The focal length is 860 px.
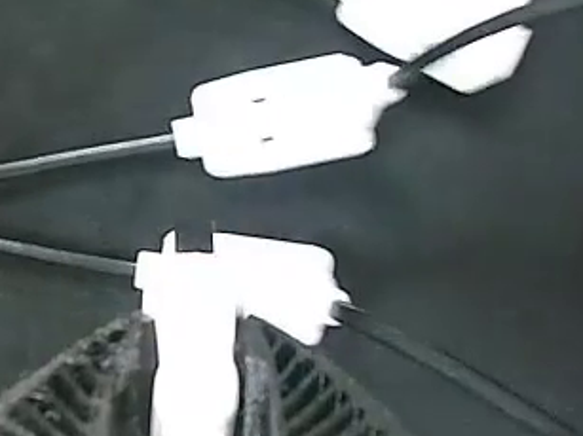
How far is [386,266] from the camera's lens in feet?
0.895

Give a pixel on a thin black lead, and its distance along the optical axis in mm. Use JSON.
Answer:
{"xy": [23, 162], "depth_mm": 262}

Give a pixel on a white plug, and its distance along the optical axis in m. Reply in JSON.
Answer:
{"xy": [190, 429], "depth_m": 0.121}

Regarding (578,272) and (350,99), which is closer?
(350,99)

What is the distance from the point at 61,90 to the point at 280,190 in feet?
0.245

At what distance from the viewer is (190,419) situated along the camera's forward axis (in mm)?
121

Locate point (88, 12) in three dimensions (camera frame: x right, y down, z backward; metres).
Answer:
(-0.063, -0.064, -0.262)

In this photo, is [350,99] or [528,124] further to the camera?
[528,124]

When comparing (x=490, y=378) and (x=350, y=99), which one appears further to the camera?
(x=490, y=378)

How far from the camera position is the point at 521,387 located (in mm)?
278

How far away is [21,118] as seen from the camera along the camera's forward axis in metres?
0.262

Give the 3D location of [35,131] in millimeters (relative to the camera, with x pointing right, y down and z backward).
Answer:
(-79, -27, -263)

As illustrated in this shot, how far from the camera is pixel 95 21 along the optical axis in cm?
26.2

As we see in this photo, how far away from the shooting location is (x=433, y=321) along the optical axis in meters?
0.275

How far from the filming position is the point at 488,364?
0.909ft

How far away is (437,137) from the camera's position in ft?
0.892

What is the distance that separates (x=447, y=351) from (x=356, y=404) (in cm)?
17.5

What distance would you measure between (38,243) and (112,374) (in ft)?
0.537
